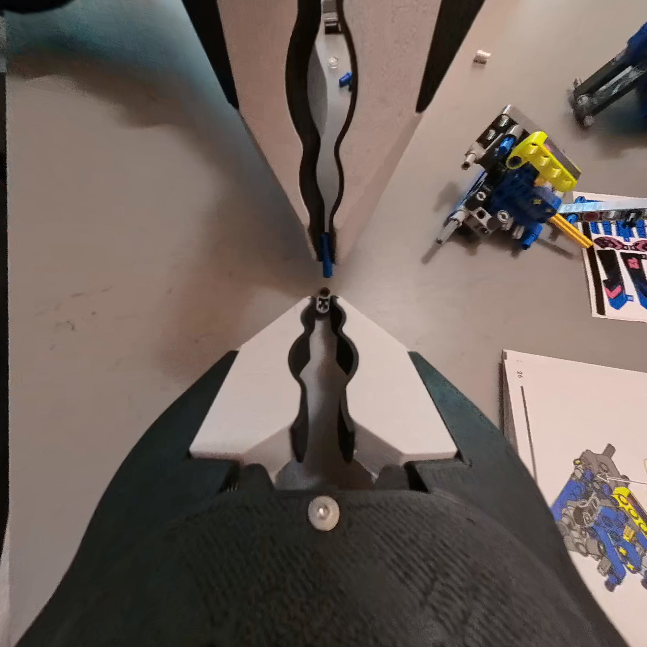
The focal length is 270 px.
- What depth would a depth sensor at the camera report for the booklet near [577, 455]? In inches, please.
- 4.9 inches
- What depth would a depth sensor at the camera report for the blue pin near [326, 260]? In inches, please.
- 5.1 inches
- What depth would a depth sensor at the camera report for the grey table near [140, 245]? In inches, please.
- 6.5 inches
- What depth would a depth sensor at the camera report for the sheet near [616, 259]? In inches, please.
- 6.3 inches
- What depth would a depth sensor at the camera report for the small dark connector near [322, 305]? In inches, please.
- 5.9 inches
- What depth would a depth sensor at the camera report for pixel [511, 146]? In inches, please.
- 5.2 inches
